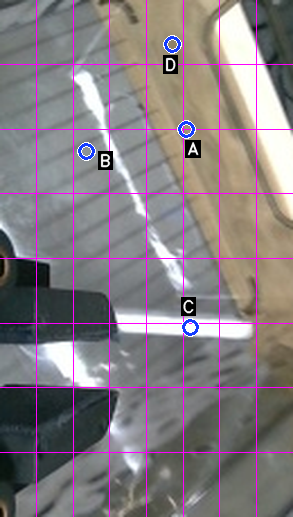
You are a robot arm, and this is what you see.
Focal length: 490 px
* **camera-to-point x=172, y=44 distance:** 0.212 m
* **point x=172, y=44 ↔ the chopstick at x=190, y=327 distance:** 0.119 m
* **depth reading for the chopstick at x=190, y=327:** 0.219 m
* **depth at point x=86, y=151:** 0.205 m
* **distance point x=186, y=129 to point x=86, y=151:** 0.047 m
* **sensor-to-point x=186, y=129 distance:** 0.223 m
